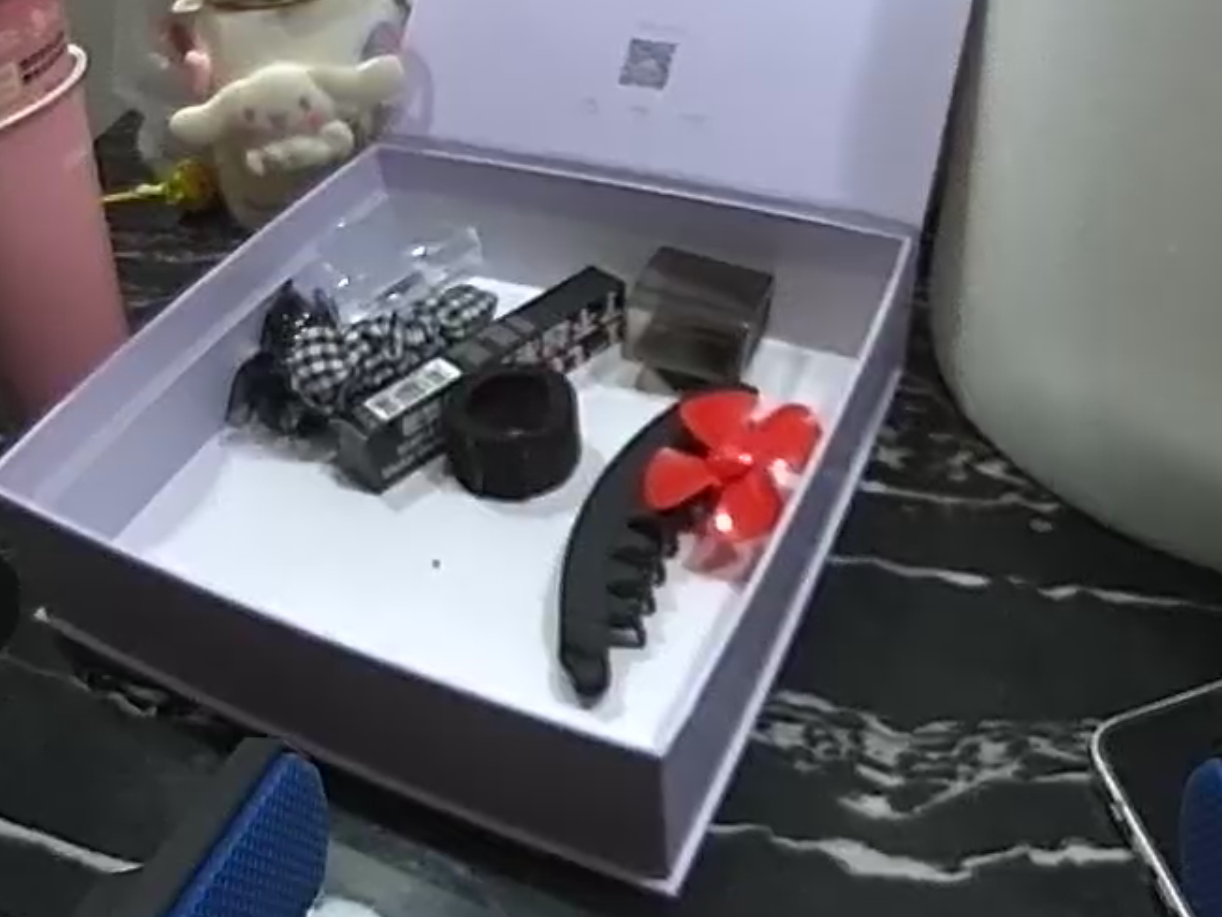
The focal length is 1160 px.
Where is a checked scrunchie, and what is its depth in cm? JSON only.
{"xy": [388, 347], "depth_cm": 36.0}
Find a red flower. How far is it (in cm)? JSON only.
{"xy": [728, 481], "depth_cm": 33.5}
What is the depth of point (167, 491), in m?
0.36
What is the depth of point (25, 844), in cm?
25.4
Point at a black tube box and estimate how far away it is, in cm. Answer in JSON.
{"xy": [481, 356], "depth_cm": 37.7}
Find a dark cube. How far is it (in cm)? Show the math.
Location: (700, 313)
Edge pixels: (630, 306), (760, 339)
Apparent size = √((760 - 630)² + (339 - 306)²) = 134 px
Real size ≈ 4.7 cm
Distance from the camera = focal length · real size / apparent size = 1160 · 4.7 / 134 = 40.7 cm
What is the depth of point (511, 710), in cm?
23.5
